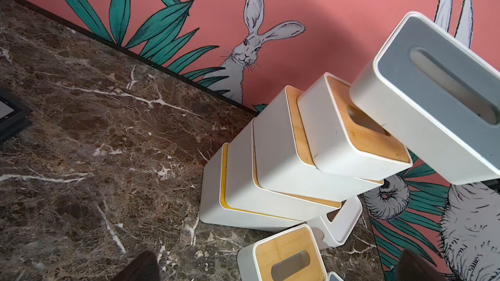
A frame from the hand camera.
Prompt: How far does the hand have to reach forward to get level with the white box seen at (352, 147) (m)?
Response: 0.185 m

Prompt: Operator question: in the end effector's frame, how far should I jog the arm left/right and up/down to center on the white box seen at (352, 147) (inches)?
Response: 3.6 in to the right and 2.6 in down

